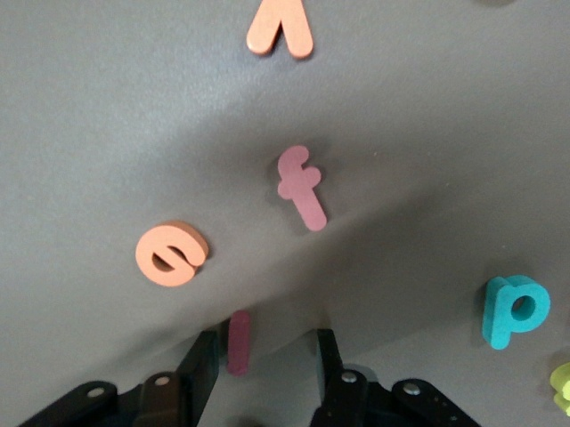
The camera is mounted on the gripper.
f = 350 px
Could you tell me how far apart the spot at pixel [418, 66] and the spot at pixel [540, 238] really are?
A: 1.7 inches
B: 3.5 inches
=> B
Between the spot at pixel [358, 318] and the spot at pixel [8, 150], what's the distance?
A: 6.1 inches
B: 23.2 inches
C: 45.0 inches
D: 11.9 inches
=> A
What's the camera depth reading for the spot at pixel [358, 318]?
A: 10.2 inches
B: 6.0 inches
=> B
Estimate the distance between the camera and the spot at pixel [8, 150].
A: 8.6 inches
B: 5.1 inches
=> B
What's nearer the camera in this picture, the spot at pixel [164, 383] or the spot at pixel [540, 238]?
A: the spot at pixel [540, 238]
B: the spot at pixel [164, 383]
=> B
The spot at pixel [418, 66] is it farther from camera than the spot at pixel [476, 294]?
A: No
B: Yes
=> A
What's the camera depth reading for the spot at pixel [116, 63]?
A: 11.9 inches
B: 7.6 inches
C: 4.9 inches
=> C
